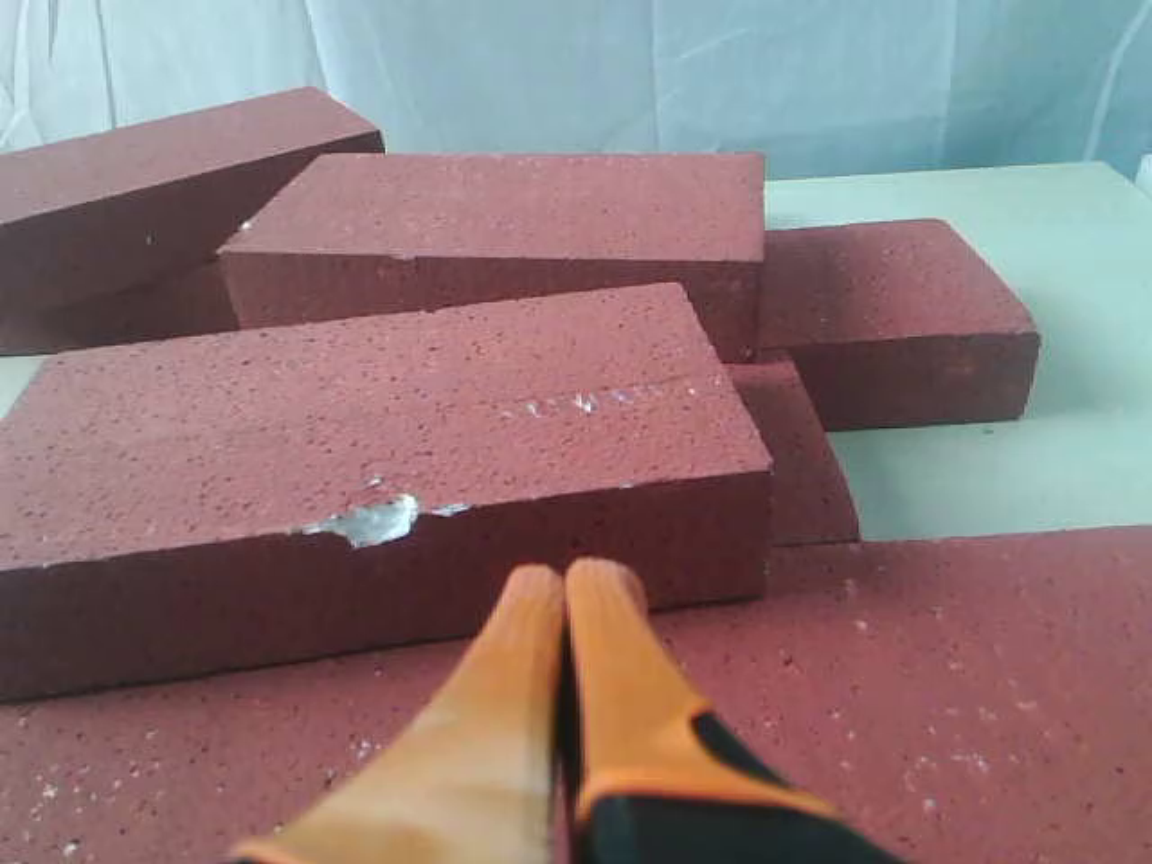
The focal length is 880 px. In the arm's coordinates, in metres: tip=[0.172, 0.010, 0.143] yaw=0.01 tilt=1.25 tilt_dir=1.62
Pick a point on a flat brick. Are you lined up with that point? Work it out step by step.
Flat brick: at (972, 684)
Going straight down, the gripper lands at: (599, 850)
Offset right in the image ≈ 0.100 m
Offset up in the image ≈ 0.067 m
Image right, in the arm's axes = (cos(yaw), sin(yaw)) = (cos(0.01), sin(0.01)) = (1.000, 0.010)
Image up, in the arm's axes = (-sin(yaw), cos(yaw)) = (-0.010, 1.000)
Move = offset right × image right + offset up × image up = 0.100 × (1.000, 0.010) + 0.067 × (-0.010, 1.000) = (0.099, 0.068) m
New position = tip + move = (0.172, 0.010) + (0.099, 0.068) = (0.271, 0.078) m
Distance to move = √(0.099² + 0.068²) = 0.120 m
Lined up (within 0.02 m)? 0.120 ≥ 0.02, so no
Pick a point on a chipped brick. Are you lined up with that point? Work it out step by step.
Chipped brick: at (362, 476)
Going straight down, the gripper lands at: (599, 850)
Offset right in the image ≈ -0.066 m
Offset up in the image ≈ 0.107 m
Image right, in the arm's axes = (cos(yaw), sin(yaw)) = (cos(0.01), sin(0.01)) = (1.000, 0.010)
Image up, in the arm's axes = (-sin(yaw), cos(yaw)) = (-0.010, 1.000)
Move = offset right × image right + offset up × image up = -0.066 × (1.000, 0.010) + 0.107 × (-0.010, 1.000) = (-0.067, 0.106) m
New position = tip + move = (0.172, 0.010) + (-0.067, 0.106) = (0.105, 0.116) m
Distance to move = √((-0.067)² + 0.106²) = 0.125 m
Lined up (within 0.02 m)? 0.125 ≥ 0.02, so no
